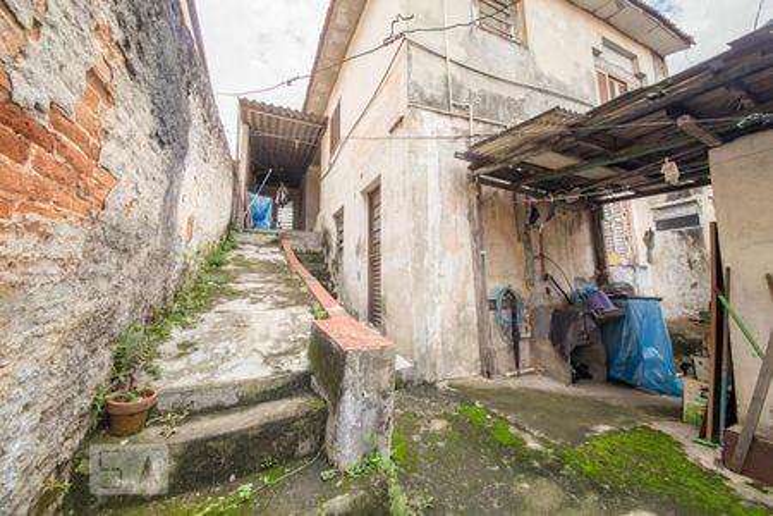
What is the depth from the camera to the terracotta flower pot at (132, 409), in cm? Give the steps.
Opposite edges: (106, 404), (155, 404)
Physical span parallel to the image plane ≈ 29.8 cm
Span in pixels = 155 - 106 = 49 px
Focal length ≈ 310 px
Depth = focal length · physical span / span in pixels = 310 · 29.8 / 49 = 188.5 cm
